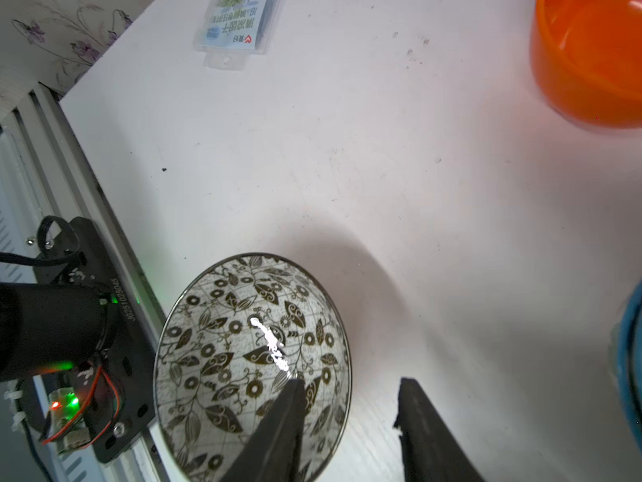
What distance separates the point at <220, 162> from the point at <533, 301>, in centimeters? 25.6
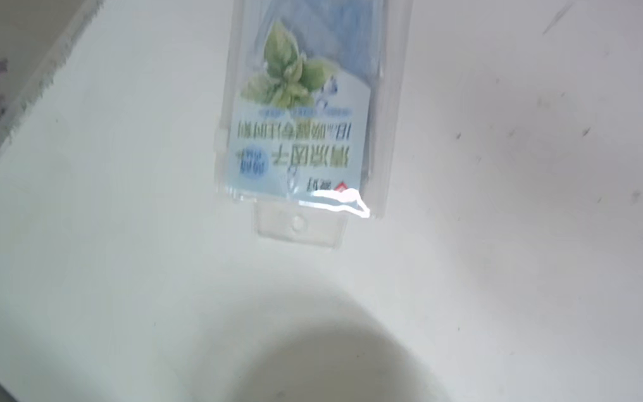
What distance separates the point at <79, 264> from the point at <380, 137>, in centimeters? 17.6
